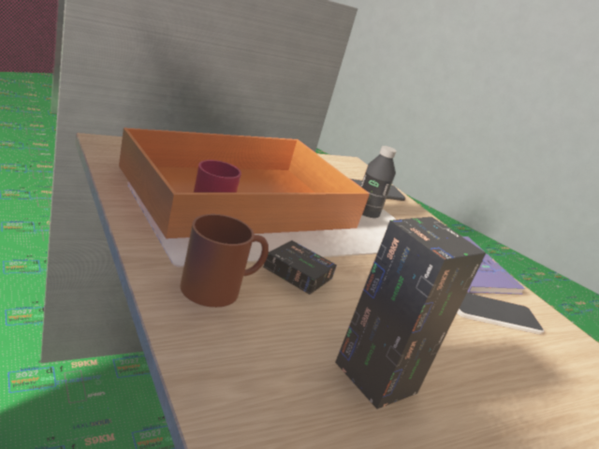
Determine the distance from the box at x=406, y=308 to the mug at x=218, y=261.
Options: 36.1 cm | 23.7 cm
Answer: 23.7 cm
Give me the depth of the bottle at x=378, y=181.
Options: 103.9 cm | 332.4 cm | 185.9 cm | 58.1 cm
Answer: 103.9 cm
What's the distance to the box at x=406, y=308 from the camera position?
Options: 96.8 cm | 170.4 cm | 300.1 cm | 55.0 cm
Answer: 55.0 cm
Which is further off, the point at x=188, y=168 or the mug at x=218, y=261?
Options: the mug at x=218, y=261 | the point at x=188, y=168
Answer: the point at x=188, y=168
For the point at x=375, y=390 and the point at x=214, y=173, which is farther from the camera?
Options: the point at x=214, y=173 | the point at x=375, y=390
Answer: the point at x=214, y=173
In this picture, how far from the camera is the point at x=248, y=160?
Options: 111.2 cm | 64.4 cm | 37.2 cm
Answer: 111.2 cm
